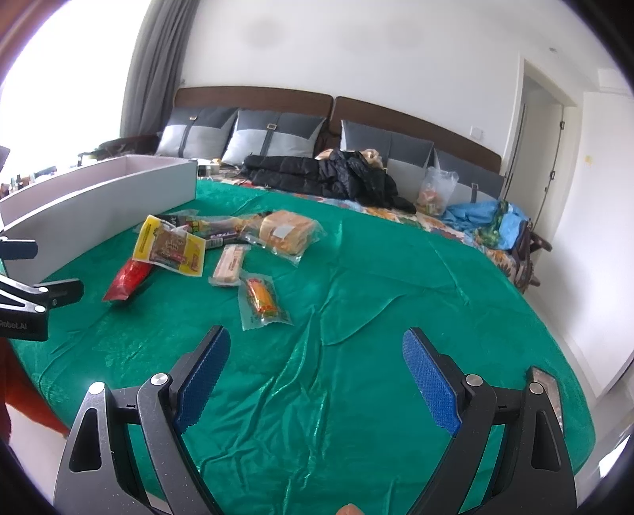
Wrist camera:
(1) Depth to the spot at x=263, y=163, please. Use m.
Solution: Somewhere near 1.1 m.
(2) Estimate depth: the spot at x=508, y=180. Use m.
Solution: It's about 1.5 m away.
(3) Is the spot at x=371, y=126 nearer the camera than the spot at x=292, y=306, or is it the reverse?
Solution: The spot at x=292, y=306 is nearer the lens.
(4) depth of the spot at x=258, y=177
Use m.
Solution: It's roughly 1.1 m from the lens.
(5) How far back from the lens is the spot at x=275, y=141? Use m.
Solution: It's 1.3 m away.
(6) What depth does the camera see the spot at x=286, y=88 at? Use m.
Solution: It's roughly 1.4 m from the lens.
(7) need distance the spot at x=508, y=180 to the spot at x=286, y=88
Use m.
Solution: It comes to 1.9 m.
